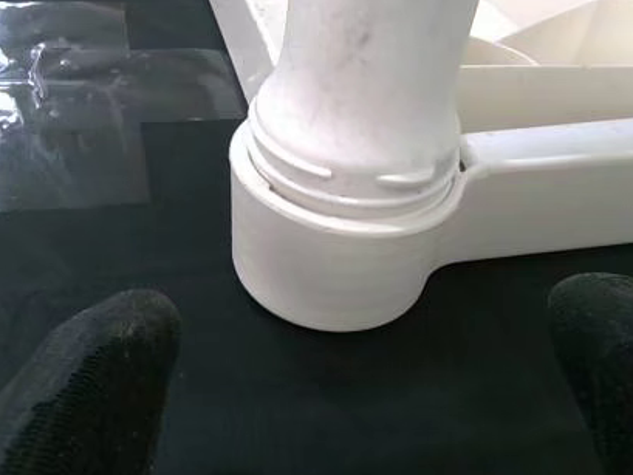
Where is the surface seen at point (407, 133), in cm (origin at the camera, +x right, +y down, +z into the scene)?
(2.0, -2.3, 13.9)

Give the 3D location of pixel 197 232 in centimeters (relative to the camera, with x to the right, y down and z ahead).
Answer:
(-3.9, -0.1, 20.4)

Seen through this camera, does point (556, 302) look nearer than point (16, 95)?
Yes

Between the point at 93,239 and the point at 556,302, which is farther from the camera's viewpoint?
the point at 93,239

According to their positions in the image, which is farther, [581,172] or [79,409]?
[581,172]

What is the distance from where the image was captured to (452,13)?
12.5cm

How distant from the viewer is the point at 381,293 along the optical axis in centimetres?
16.6

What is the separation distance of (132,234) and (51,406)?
13.9cm

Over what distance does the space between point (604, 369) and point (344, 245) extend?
0.075 m

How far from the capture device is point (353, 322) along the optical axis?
0.173 meters

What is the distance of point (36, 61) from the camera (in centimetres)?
27.1

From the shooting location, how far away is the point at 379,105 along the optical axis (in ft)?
0.443

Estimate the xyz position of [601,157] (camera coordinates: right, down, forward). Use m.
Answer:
(0.078, -0.022, 0.169)

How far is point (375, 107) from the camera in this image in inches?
5.33

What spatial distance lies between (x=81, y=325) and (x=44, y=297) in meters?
0.109

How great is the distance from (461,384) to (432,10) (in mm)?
99

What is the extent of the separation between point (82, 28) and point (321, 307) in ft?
0.677

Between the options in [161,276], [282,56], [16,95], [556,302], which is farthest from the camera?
[16,95]

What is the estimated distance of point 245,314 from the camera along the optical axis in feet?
0.592

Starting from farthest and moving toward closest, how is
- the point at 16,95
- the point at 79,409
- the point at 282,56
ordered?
the point at 16,95 → the point at 282,56 → the point at 79,409

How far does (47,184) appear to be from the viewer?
0.699ft

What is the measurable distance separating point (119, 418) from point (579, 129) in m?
0.152

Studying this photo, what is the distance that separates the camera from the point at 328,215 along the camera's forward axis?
0.147m
